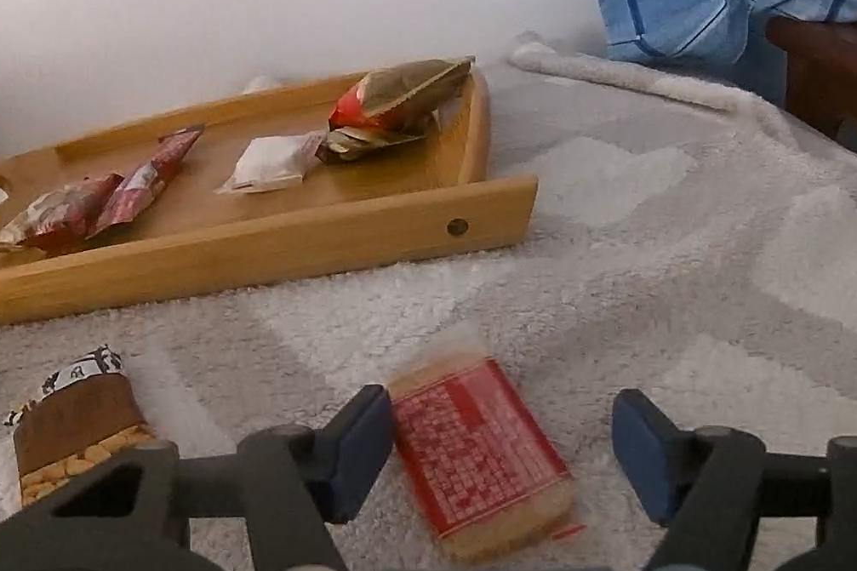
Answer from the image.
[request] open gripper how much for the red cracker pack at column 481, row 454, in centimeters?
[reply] Around 3.6 cm.
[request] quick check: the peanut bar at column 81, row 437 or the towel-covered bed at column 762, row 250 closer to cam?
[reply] The peanut bar.
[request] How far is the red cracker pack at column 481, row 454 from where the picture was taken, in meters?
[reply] Around 0.153 m.
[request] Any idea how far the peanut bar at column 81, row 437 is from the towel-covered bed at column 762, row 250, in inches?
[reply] Around 9.4 in.
